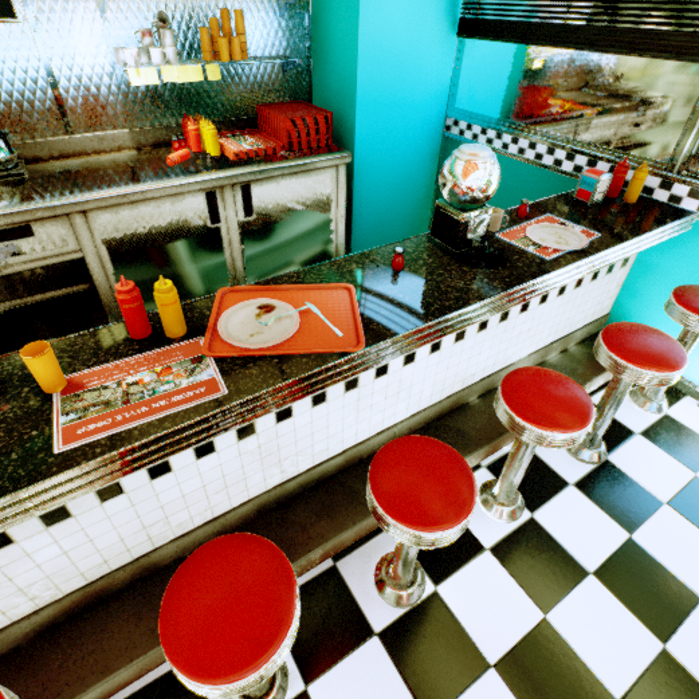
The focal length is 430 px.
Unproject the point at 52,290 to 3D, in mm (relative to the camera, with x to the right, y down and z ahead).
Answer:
(-1997, -406, 2826)

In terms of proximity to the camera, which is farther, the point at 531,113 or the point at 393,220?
the point at 393,220

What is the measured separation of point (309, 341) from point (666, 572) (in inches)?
80.5

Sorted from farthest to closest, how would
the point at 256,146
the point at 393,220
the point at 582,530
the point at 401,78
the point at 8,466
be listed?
the point at 393,220 → the point at 401,78 → the point at 256,146 → the point at 582,530 → the point at 8,466

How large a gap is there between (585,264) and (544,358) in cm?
102

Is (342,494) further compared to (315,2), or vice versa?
(315,2)

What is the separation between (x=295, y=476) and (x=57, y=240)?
2072mm

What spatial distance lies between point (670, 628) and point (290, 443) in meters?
1.81

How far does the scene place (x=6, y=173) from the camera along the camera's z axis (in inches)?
103

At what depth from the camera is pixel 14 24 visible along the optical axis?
2503 millimetres

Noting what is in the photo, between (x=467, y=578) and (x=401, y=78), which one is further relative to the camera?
(x=401, y=78)

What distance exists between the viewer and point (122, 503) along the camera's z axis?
62.1 inches

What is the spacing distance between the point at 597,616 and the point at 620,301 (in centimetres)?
212

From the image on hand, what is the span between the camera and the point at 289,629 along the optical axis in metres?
1.18

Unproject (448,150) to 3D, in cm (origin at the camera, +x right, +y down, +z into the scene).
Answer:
(94, -190, 398)

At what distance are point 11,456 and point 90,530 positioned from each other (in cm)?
55

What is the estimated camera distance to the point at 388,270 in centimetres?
193

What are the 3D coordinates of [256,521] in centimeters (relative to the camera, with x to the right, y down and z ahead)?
(-44, 80, 209)

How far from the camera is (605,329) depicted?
7.19 feet

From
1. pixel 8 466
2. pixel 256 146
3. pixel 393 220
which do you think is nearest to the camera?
pixel 8 466

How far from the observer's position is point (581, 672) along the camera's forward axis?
1.83m

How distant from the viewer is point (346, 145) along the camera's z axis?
3582 mm

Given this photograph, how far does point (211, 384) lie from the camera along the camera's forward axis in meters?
1.36
